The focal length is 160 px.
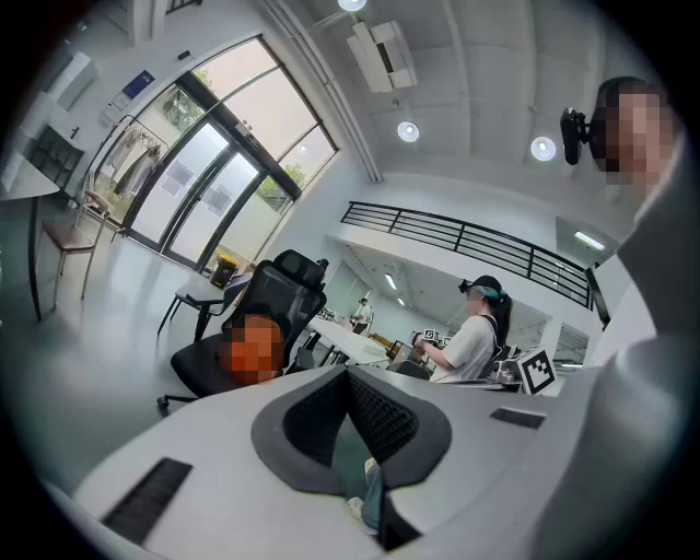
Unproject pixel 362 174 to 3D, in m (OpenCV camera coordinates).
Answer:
(0.429, -3.180, 4.500)

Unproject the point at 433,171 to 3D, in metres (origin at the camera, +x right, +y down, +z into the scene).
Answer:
(2.273, -2.896, 3.666)

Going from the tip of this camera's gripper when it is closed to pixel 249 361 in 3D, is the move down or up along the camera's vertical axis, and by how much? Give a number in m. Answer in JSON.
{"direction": "down", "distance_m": 0.349}

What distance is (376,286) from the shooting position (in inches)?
262.24

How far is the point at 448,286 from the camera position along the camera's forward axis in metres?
3.721

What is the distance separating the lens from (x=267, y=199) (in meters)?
3.179

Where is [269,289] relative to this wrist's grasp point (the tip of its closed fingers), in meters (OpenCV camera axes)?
(-0.515, 0.010, 0.897)

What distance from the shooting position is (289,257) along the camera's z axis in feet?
3.489

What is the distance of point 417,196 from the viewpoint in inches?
145.55

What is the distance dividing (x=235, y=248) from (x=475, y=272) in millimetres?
4567

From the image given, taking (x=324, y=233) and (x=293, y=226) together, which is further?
(x=324, y=233)

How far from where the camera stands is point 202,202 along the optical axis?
7.243ft

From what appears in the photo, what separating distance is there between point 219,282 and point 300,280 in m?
2.670

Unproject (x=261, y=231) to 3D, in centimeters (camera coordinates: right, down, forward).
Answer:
(-191.3, -107.1, 335.4)

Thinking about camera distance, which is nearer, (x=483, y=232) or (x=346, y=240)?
(x=483, y=232)

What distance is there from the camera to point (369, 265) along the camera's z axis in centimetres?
548.8

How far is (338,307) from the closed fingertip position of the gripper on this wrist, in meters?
6.113

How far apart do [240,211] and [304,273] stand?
2889mm

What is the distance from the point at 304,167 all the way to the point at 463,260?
13.092 ft

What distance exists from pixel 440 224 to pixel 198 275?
4897 millimetres

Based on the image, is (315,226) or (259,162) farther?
(315,226)

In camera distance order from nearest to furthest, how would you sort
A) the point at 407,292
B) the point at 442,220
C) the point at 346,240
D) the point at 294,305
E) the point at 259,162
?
the point at 294,305 → the point at 259,162 → the point at 442,220 → the point at 346,240 → the point at 407,292

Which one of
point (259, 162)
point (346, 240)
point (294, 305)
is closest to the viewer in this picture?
point (294, 305)

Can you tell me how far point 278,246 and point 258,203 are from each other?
1014 mm

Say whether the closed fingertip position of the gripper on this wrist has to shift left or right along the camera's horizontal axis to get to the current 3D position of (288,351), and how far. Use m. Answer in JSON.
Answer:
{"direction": "left", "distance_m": 0.380}

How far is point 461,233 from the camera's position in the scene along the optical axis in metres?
2.902

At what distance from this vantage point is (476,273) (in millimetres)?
2390
